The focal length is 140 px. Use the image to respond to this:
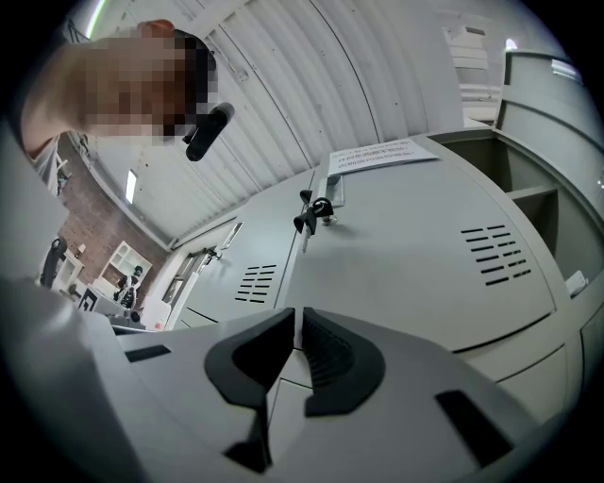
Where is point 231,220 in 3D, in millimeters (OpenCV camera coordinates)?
(-1081, -287, 2066)

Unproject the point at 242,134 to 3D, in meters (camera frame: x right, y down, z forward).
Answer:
(-0.643, -1.128, 1.275)

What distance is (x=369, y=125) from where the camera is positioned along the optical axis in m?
1.037

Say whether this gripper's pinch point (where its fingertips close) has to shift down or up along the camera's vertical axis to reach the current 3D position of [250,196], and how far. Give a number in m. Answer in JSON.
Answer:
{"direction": "up", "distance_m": 0.652}

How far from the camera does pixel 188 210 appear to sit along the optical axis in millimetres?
2363

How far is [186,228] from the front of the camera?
9.439ft

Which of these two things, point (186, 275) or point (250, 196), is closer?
point (250, 196)

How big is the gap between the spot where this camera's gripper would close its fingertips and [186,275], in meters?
3.447

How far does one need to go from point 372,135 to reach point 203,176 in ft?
7.220

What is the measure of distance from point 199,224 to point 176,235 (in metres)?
1.474

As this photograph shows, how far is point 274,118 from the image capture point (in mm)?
1128

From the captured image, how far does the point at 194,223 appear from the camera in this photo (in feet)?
8.646

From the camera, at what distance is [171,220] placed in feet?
8.910

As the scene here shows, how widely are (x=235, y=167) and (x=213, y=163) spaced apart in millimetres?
333

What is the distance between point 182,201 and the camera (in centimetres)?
218.8

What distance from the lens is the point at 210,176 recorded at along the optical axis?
173.7 cm

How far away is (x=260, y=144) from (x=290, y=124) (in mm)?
397

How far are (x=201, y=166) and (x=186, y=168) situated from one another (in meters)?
0.325

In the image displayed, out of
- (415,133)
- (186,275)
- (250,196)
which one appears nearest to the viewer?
(415,133)

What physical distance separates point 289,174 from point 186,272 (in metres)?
2.976

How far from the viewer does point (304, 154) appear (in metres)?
1.375

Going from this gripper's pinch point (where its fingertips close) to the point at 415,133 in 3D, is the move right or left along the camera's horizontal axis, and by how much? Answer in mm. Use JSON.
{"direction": "right", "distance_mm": 1089}

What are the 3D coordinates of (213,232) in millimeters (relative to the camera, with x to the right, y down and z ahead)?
(-1539, -111, 2270)

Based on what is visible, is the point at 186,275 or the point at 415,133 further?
the point at 186,275

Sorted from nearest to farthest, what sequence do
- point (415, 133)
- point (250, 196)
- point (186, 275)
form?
point (415, 133)
point (250, 196)
point (186, 275)
